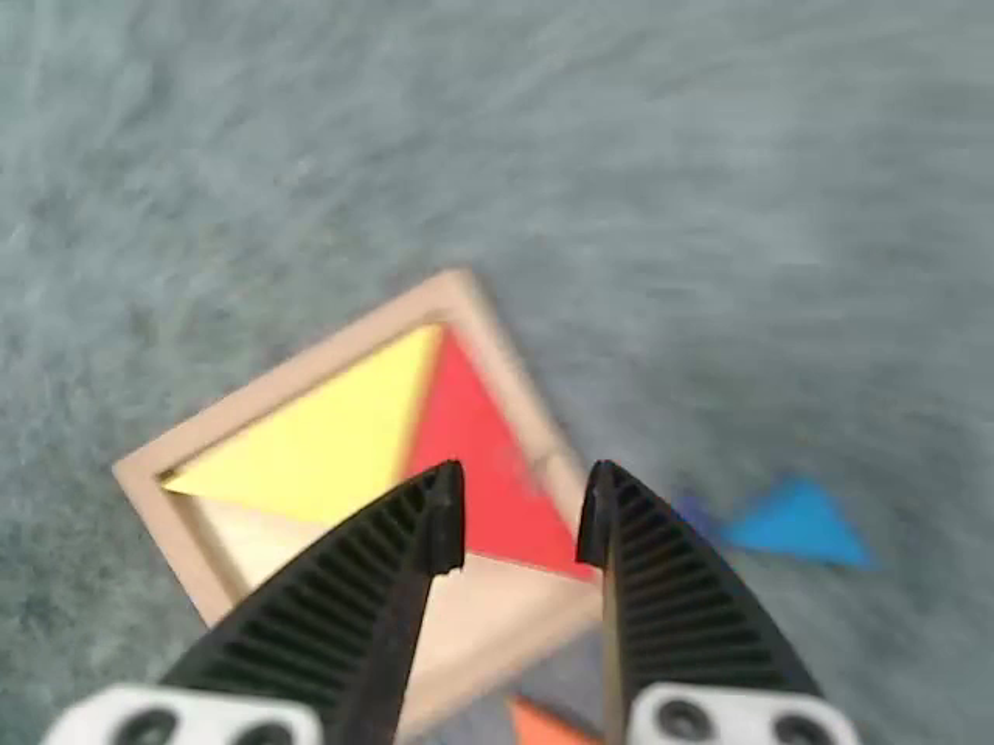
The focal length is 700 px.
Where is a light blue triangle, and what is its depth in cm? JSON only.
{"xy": [799, 520], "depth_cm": 22.8}
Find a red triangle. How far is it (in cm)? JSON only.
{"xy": [516, 523], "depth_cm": 22.4}
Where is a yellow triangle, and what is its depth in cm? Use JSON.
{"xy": [330, 450], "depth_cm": 22.6}
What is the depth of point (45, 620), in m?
0.228
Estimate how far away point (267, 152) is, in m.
0.227
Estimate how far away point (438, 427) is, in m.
0.225
